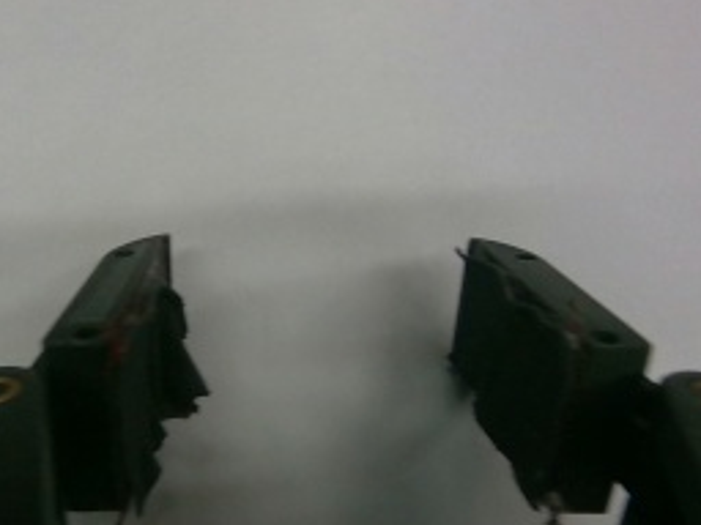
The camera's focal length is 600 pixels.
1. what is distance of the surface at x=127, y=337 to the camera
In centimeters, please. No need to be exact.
That's 8 cm.
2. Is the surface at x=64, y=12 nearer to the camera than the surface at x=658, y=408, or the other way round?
The surface at x=658, y=408, I think.
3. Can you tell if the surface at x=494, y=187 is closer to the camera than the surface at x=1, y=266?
Nope.
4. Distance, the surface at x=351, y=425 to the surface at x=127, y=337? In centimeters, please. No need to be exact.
The distance is about 7 cm.
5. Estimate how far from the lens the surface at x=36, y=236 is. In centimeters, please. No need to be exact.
Close to 14 cm.
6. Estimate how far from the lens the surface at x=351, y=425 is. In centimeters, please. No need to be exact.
It's roughly 13 cm from the lens.
